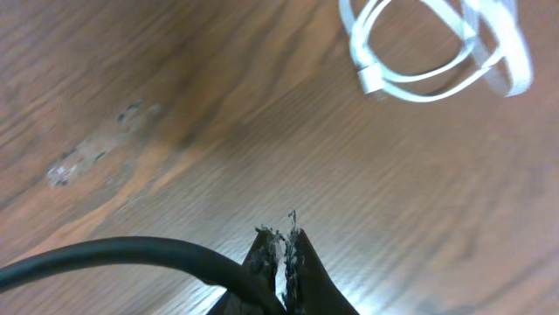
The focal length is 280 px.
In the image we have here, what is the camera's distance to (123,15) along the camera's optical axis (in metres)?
0.183

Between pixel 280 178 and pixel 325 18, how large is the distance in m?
0.116

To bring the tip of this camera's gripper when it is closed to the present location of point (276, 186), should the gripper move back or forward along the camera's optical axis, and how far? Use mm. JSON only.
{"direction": "forward", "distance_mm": 99}

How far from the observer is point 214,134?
0.619 ft

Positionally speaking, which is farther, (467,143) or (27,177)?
(467,143)

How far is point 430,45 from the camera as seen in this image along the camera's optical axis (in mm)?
208

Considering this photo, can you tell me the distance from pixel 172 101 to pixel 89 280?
0.126m

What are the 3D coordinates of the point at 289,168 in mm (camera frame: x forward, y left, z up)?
(195, -9, -8)

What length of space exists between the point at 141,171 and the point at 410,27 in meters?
0.215

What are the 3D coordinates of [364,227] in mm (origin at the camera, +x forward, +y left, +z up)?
(200, -62, -50)

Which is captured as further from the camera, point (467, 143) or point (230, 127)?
point (467, 143)

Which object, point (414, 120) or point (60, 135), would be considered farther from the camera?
point (414, 120)

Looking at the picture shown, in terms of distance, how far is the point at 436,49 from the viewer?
20.9 centimetres

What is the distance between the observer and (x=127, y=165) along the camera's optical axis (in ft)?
0.597

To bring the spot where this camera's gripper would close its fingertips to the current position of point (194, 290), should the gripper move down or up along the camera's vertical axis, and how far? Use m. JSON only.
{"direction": "down", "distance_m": 0.053}

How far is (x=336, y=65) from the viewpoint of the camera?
0.654 feet

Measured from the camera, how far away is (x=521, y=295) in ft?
0.704

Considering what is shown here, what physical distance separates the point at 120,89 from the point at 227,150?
79 mm

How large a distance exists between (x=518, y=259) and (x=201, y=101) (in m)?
0.263

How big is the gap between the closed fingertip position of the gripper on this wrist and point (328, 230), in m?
0.110

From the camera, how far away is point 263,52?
0.193 m

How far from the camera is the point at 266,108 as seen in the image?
7.60 inches

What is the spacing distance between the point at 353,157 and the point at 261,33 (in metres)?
0.106

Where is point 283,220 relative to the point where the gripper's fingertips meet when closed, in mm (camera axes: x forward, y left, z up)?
(99, -5, -9)

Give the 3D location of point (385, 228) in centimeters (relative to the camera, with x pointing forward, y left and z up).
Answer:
(20.2, -7.8, -5.2)
